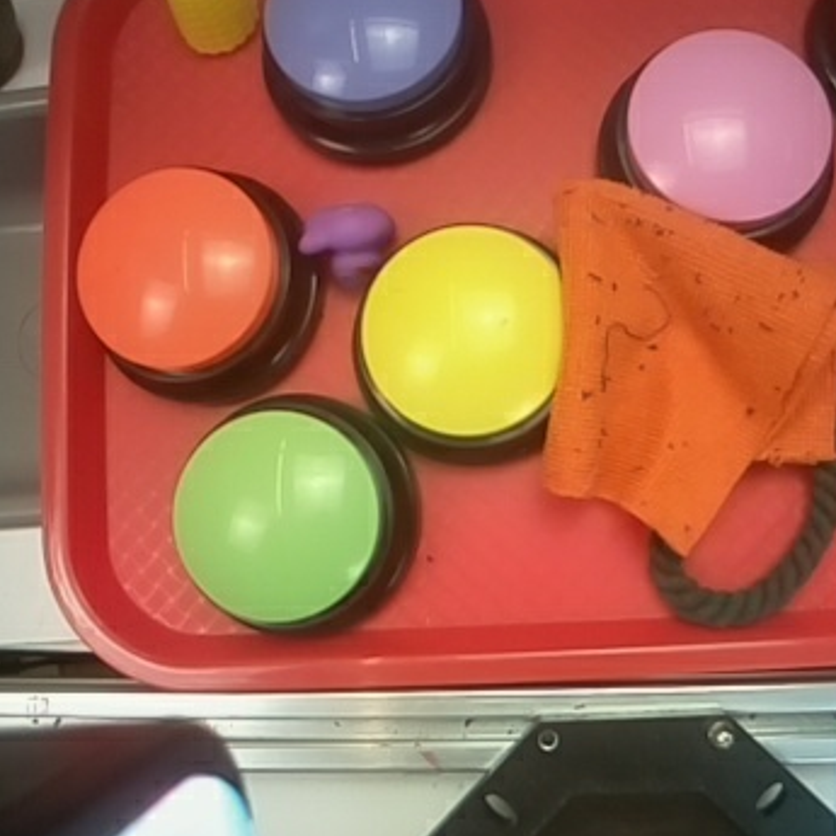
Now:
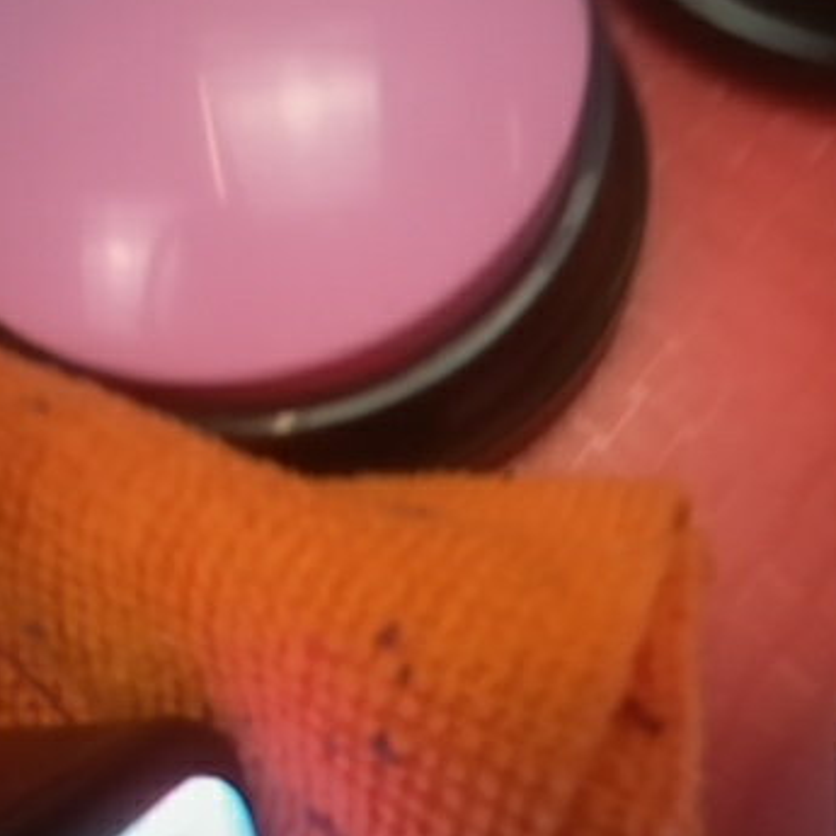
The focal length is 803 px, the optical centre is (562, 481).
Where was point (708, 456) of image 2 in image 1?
out of view
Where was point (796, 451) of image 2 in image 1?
out of view
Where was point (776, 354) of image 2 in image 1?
out of view
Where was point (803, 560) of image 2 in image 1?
out of view
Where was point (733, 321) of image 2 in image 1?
out of view
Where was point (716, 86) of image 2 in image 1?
out of view
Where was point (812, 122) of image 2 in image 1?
out of view
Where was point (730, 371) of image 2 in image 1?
out of view
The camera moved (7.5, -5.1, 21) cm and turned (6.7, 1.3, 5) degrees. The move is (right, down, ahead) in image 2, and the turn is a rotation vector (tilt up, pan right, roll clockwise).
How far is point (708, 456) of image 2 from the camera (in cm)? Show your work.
Same point in image 1: out of view, so can't triangulate
Depth by eye ≈ 10.0 cm
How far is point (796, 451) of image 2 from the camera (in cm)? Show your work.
Same point in image 1: out of view, so can't triangulate
Depth by eye ≈ 10.1 cm
